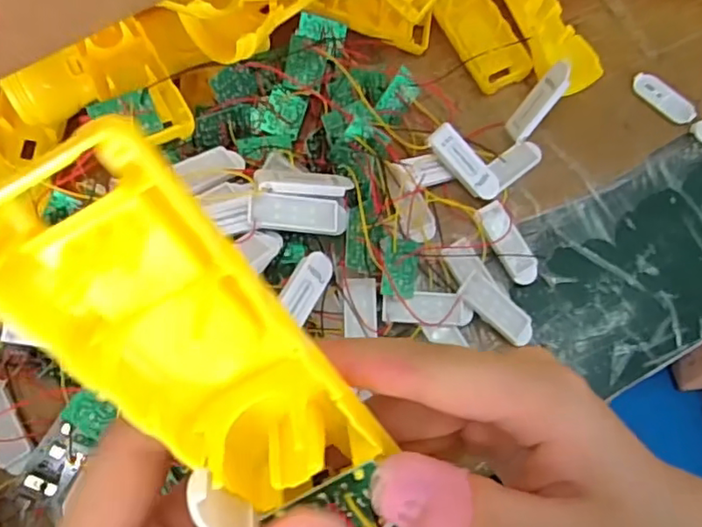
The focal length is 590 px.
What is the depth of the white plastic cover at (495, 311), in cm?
37.8
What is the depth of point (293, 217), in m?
0.339
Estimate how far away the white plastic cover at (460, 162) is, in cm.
39.1
